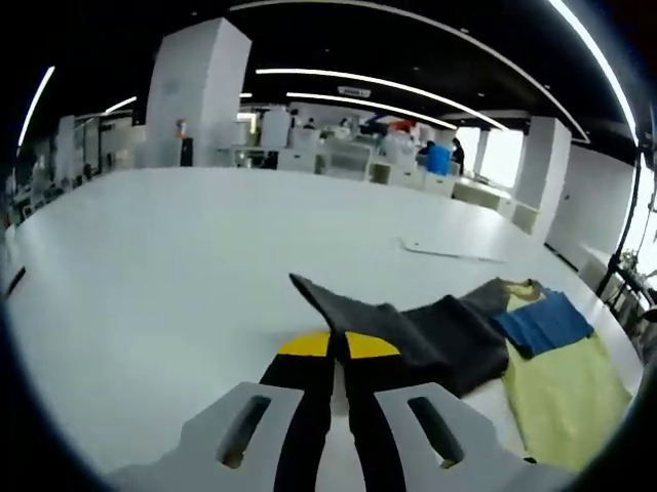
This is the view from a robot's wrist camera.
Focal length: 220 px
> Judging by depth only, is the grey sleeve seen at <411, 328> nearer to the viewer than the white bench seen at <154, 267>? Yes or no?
Yes
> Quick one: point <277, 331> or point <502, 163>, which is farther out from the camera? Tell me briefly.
Ranking point <502, 163> and point <277, 331> by depth, the farther comes out as point <502, 163>.
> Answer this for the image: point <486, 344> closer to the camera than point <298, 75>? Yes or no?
Yes
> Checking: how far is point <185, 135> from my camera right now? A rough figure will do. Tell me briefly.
In camera coordinates, point <185, 135> has a depth of 181 cm.
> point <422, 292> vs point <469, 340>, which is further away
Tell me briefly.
Of point <422, 292> and point <469, 340>, the more remote from the camera is point <422, 292>.
